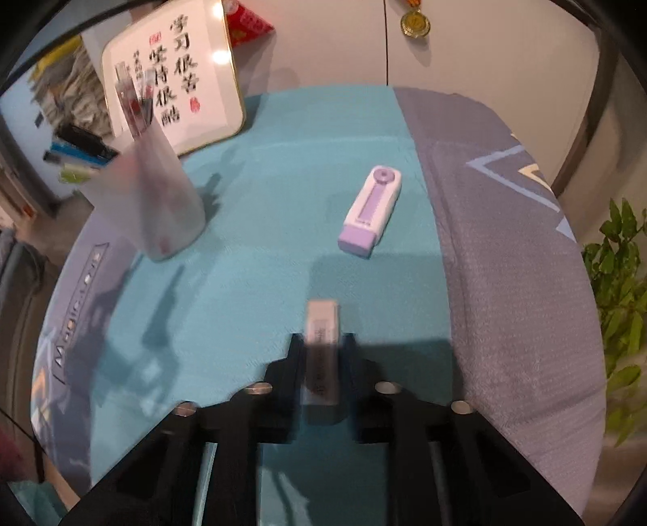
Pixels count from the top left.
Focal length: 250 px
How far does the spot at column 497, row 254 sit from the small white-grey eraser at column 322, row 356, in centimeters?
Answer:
13.5cm
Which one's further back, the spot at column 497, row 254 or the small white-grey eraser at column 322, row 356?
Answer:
the spot at column 497, row 254
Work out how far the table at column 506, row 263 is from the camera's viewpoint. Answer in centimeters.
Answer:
13.7cm
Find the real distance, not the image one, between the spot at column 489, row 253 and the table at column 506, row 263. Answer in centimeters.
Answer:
1.4cm
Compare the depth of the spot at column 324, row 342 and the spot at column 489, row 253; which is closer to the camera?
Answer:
the spot at column 324, row 342
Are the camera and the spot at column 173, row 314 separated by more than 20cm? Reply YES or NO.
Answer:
NO
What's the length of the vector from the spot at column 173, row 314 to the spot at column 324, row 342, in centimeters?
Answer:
10.9cm
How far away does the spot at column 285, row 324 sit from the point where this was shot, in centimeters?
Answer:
13.7cm
